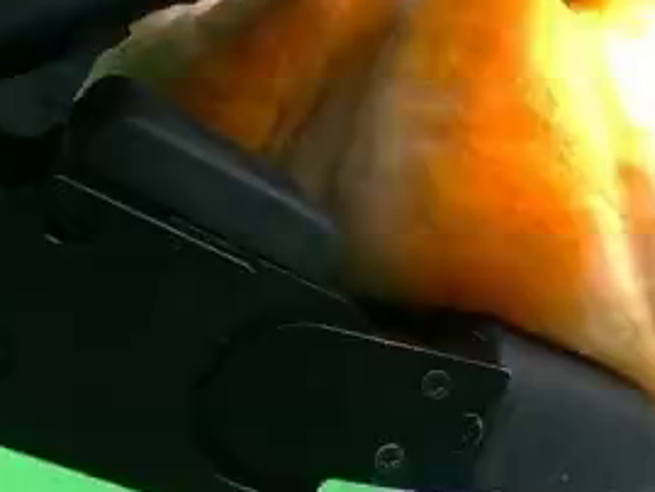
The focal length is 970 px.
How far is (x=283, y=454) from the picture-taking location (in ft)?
0.294

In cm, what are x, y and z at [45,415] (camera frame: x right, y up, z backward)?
(-2.2, -1.4, -8.5)

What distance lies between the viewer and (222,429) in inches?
3.47

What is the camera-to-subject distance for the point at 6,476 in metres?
0.269

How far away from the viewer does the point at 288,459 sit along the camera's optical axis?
90 millimetres

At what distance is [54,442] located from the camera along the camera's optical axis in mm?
86

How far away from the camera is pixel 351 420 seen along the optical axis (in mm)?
89

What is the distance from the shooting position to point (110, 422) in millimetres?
86

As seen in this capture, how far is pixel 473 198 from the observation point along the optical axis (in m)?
0.096

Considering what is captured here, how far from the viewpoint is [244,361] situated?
0.283ft
